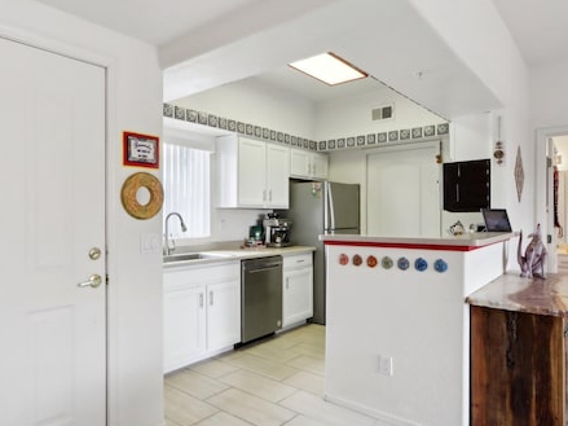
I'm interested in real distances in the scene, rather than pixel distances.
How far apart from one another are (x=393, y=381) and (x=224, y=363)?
5.04 ft

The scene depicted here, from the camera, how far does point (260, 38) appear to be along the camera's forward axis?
1.98 m

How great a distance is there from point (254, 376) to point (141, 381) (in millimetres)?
1139

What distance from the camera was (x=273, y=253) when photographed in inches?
162

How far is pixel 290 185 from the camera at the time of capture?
503 centimetres

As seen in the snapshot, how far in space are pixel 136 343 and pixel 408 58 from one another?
2237mm

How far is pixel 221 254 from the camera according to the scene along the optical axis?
3902 millimetres

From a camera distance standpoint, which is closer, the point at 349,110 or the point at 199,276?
the point at 199,276

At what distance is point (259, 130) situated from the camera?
14.8 feet

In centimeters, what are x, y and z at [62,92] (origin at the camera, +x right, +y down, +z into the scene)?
(-108, -59, 192)

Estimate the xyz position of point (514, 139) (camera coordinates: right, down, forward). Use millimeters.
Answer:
(2087, -672, 3812)

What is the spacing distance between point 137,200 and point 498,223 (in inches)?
105

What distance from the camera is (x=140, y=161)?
2.24 m

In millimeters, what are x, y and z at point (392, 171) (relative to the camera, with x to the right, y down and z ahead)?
(1347, -517, 5155)

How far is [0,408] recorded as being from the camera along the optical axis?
1695mm

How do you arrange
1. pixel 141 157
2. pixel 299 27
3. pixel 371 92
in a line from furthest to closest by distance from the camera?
pixel 371 92 → pixel 141 157 → pixel 299 27

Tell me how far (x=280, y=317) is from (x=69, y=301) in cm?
254

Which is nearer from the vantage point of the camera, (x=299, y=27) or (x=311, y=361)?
(x=299, y=27)

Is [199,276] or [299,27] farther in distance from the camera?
[199,276]

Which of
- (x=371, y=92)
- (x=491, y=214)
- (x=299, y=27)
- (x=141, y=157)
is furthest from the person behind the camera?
(x=371, y=92)

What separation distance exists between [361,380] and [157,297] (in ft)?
4.55

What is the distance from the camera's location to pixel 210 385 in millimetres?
2998

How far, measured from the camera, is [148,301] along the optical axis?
2.27 metres
